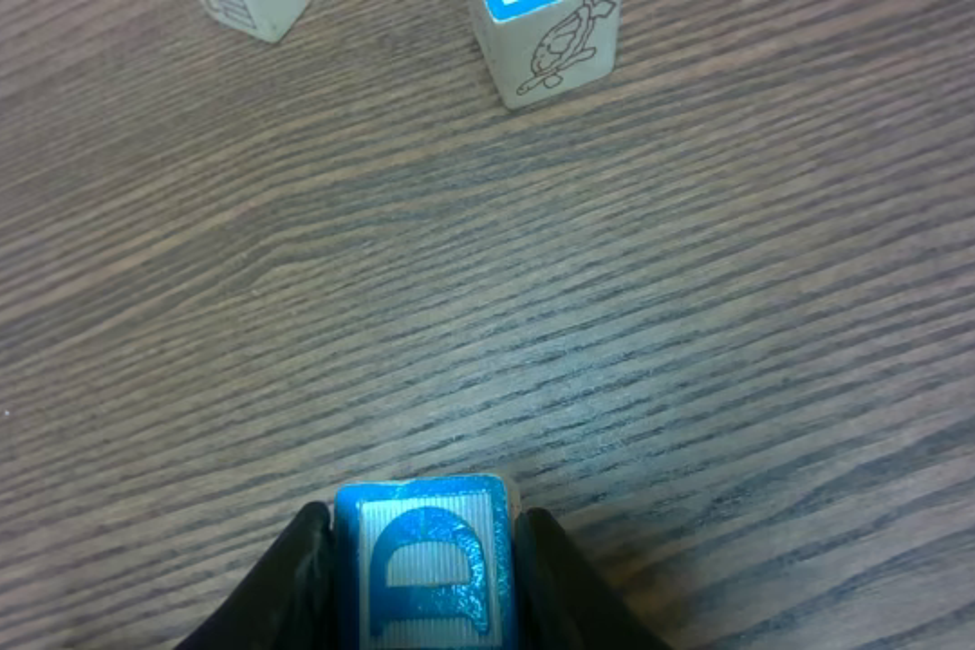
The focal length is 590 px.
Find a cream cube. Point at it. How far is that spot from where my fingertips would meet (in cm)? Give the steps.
Where the fingertips would meet: at (442, 537), depth ≈ 9.5 cm
Cream cube: at (547, 38), depth ≈ 13.6 cm
Forward = object depth - fingertip depth = 13.6 - 9.5 = 4.1 cm
Right of the fingertips ≈ 2.5 cm
Down from the fingertips ≈ -10.1 cm
Distance = √(forward² + right² + down²) = √(4.1² + 2.5² + (-10.1)²) = 11.2 cm
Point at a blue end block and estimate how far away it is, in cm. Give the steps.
Location: (419, 529)
Edge pixels: (340, 569), (511, 560)
Size in the image = √((511 - 340)² + (569 - 560)²) = 171 px
Actual size ≈ 2.5 cm
Depth = focal length × actual size / size in the image = 590 × 2.5 / 171 = 8.6 cm
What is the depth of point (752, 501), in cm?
11.5
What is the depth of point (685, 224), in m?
0.137
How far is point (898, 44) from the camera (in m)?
0.142
